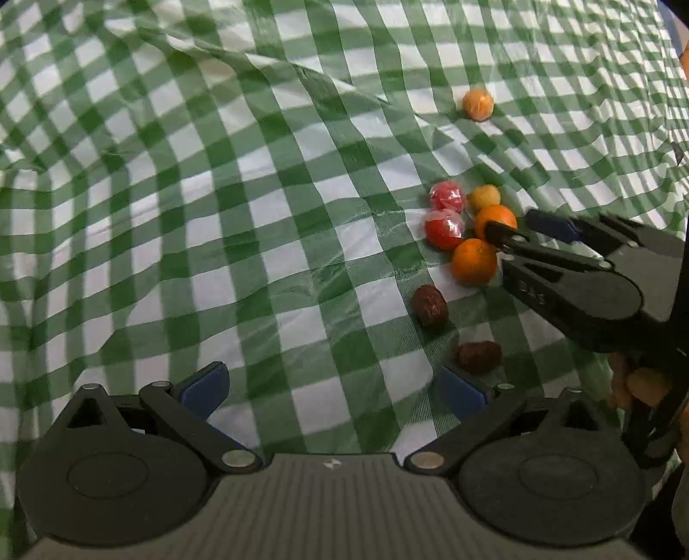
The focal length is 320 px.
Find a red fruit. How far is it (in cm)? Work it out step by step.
Pixel: (443, 226)
Endpoints: (444, 209), (444, 250)
Size in the image = 250 − 209 = 41 px
Real size ≈ 3.2 cm
Distance from the camera = focal length × real size ÷ size in the image = 320 × 3.2 ÷ 41 = 25.0 cm
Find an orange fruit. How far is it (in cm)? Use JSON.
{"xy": [474, 259], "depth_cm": 21.5}
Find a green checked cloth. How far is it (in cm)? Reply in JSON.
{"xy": [218, 175], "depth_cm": 28.4}
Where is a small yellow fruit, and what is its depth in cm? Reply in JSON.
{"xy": [486, 195], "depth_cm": 24.0}
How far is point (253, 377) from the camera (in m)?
0.203
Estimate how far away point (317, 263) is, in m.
0.242
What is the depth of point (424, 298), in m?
0.212
